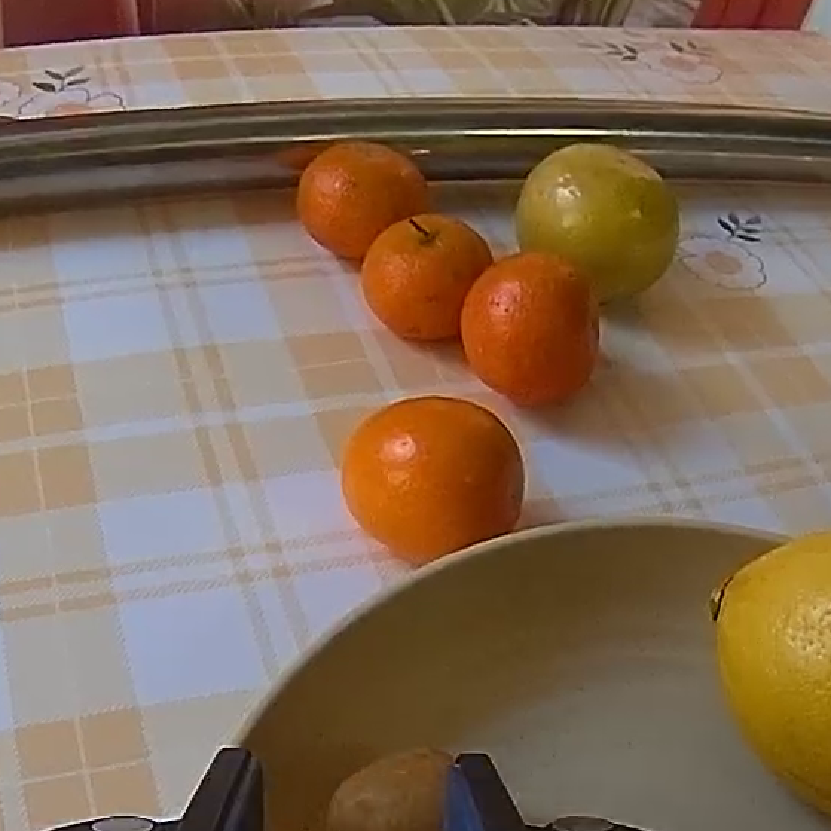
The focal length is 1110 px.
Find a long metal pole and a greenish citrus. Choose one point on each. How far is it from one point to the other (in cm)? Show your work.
Long metal pole: at (214, 162), depth ≈ 31.9 cm
Greenish citrus: at (595, 217), depth ≈ 29.5 cm
Gap in the image plane ≈ 11.0 cm
Depth gap = 31.9 - 29.5 = 2.4 cm
Distance = √(gap in the image plane² + depth gap²) = √(11.0² + 2.4²) = 11.3 cm
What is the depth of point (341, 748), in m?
0.187
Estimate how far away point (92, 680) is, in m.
0.214
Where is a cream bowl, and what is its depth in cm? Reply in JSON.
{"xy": [513, 547], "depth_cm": 21.1}
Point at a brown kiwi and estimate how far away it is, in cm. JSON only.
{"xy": [385, 816], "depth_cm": 17.2}
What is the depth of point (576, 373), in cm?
26.8
